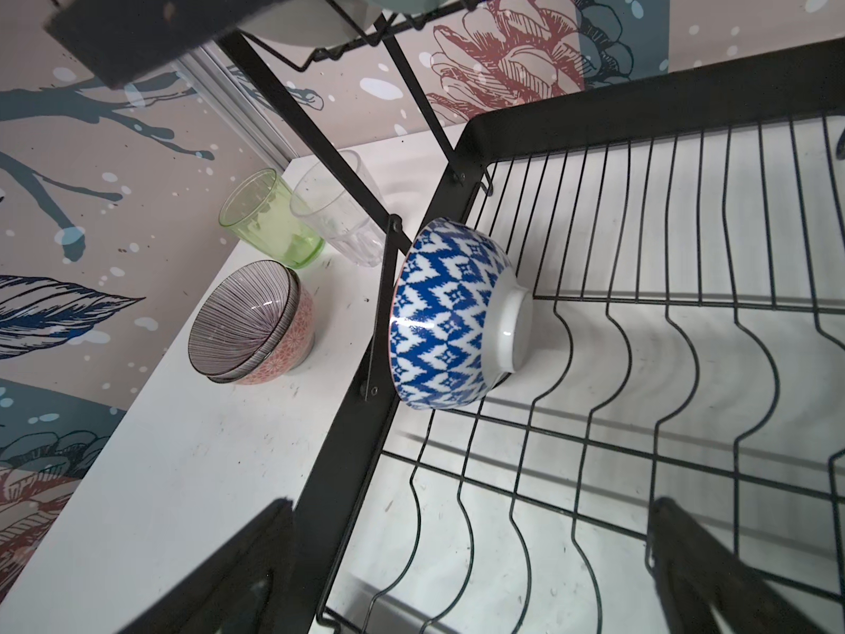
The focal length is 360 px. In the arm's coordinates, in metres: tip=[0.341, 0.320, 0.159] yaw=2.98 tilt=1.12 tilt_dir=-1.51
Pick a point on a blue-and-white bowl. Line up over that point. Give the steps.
Blue-and-white bowl: at (461, 305)
Going straight down, the gripper lands at: (569, 546)
Gap right in the picture ~ -0.021 m
Gap up in the picture ~ 0.095 m
Picture right, in the arm's axes = (cos(yaw), sin(yaw)) = (cos(2.98), sin(2.98)) = (-0.987, 0.161)
Picture up, in the arm's axes = (-sin(yaw), cos(yaw)) = (-0.161, -0.987)
Move = gap right * picture right + gap up * picture up = -0.021 * (-0.987, 0.161) + 0.095 * (-0.161, -0.987) = (0.005, -0.097) m
Target = tip + move = (0.341, 0.320) + (0.005, -0.097) = (0.346, 0.223) m
Length of the move = sqrt(0.005**2 + (-0.097)**2) = 0.097 m
Lined up to begin with (within 0.02 m)? 0.097 >= 0.02, so no
